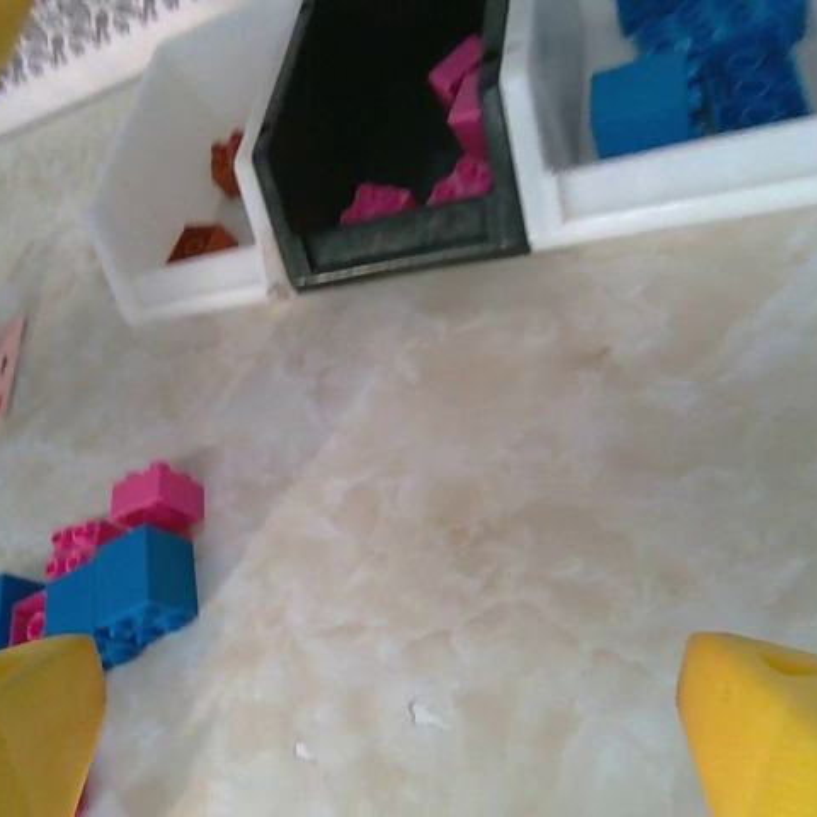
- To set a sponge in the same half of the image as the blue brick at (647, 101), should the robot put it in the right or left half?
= right
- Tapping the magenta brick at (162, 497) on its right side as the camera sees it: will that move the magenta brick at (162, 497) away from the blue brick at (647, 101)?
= yes
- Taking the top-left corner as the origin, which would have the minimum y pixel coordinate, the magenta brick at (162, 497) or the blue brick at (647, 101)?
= the blue brick
